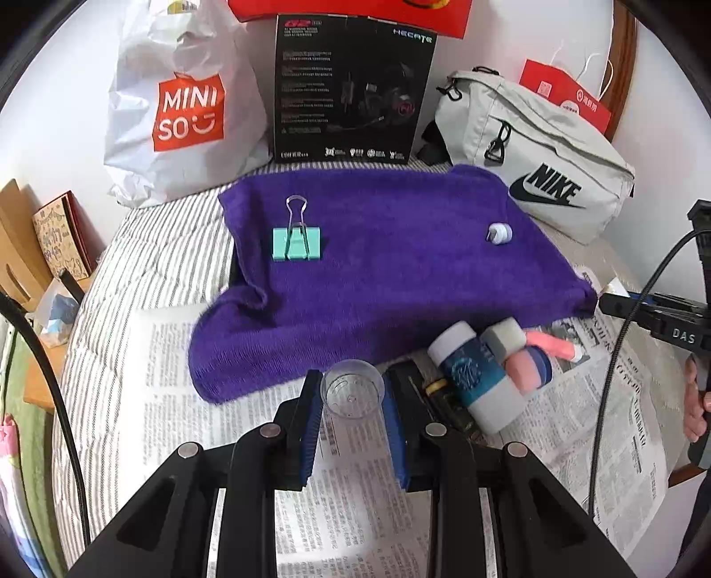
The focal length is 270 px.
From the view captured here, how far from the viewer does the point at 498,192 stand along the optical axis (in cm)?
30.6

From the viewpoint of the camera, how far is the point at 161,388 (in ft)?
0.502

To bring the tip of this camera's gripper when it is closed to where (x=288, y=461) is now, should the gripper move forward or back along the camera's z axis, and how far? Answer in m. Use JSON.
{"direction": "back", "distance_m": 0.064}

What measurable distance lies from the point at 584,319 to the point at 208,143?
0.479 metres

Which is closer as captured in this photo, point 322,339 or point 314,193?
point 322,339

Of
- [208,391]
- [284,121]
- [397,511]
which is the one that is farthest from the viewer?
[284,121]

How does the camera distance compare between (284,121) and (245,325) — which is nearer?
(245,325)

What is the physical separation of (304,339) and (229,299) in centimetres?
5.5

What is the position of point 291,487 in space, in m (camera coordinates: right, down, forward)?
(-0.016, 0.050, 0.063)

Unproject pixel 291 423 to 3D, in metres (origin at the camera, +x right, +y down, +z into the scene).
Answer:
(-0.019, 0.037, 0.081)

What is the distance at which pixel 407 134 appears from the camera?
34.7 centimetres

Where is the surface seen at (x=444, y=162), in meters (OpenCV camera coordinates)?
(0.167, -0.261, 0.420)

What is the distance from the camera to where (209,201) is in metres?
0.291

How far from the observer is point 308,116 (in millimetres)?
302

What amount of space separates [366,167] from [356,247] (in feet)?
0.652

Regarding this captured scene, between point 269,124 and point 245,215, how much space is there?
0.205m

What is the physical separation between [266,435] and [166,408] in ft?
0.425

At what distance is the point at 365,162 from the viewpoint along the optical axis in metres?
0.381

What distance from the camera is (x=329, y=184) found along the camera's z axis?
28.1cm

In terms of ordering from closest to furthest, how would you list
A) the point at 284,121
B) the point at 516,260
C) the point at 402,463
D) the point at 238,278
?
the point at 402,463 < the point at 238,278 < the point at 516,260 < the point at 284,121

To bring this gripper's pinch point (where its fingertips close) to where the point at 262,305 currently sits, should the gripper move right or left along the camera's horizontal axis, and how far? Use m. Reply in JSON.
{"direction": "left", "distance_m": 0.061}

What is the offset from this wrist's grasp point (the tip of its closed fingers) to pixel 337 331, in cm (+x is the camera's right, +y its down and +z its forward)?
(-0.8, -2.1, 2.8)

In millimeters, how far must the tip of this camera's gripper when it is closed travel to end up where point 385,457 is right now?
63

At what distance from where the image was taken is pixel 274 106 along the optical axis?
0.279 meters

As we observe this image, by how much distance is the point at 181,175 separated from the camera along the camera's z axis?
0.257 meters

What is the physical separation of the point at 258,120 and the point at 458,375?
36.4 cm
